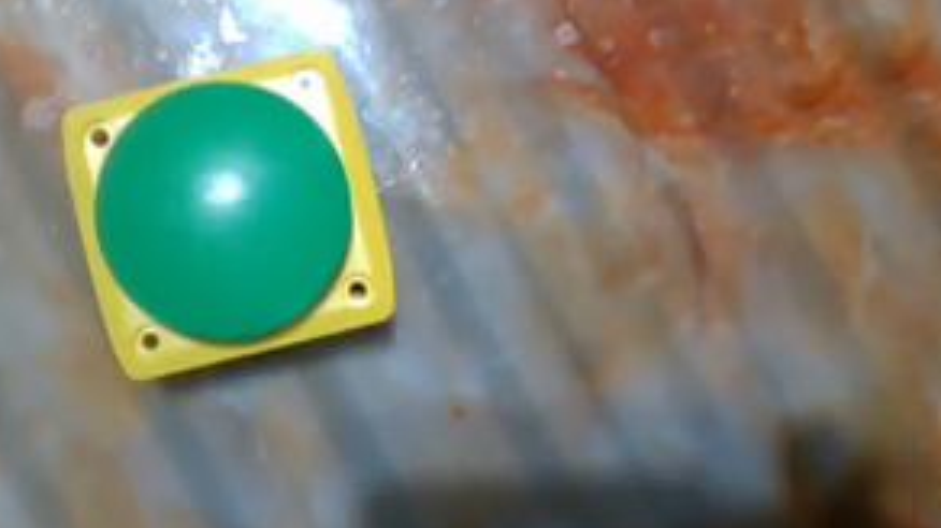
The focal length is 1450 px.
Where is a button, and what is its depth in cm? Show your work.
Position in the image: (223, 185)
Edges: (95, 212), (349, 212)
Size in pixels = 349 - 95 = 254 px
Real size ≈ 5.9 cm
Depth = focal length × real size / size in pixels = 1450 × 5.9 / 254 = 33.7 cm
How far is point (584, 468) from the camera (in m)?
0.426
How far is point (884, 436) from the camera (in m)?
0.423
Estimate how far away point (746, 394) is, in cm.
42.3
